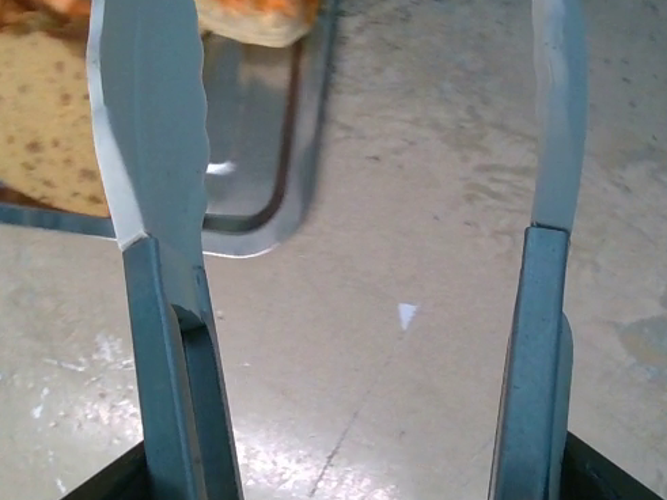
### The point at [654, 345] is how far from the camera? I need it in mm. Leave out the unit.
249

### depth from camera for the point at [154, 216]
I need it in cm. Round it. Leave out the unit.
10

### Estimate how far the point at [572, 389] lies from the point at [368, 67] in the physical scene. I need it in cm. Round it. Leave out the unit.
19

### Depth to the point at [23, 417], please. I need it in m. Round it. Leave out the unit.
0.30

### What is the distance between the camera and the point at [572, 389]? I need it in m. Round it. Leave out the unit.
0.26

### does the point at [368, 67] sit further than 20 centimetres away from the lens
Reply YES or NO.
YES

